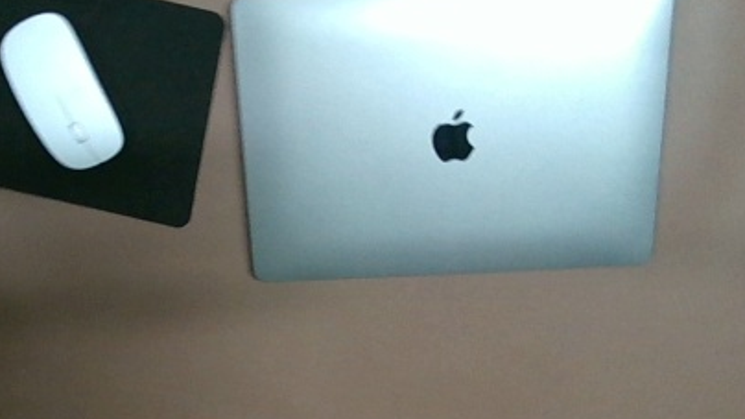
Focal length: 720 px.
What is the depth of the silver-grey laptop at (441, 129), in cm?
51.9
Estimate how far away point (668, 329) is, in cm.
56.1
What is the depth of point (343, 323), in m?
0.572
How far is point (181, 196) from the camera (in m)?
0.547
